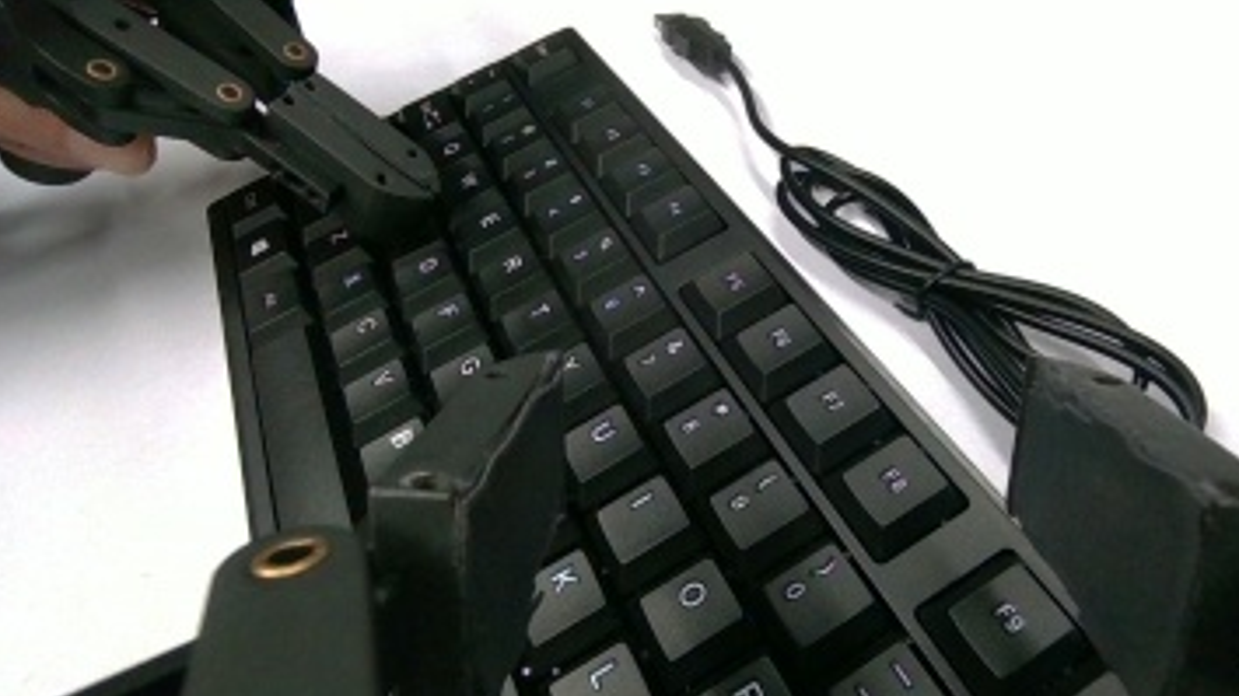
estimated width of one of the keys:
0.016 metres.
